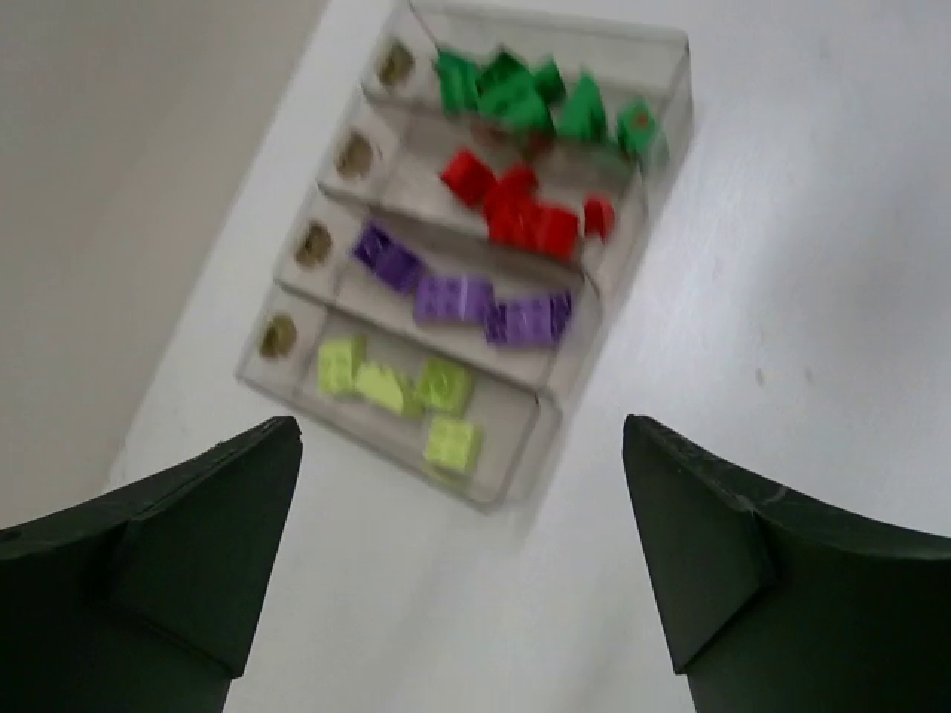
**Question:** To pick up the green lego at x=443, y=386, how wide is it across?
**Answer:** 3.7 cm

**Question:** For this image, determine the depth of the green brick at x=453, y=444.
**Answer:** 40.5 cm

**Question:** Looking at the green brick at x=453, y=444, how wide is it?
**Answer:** 3.8 cm

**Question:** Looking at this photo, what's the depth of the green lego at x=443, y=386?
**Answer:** 41.5 cm

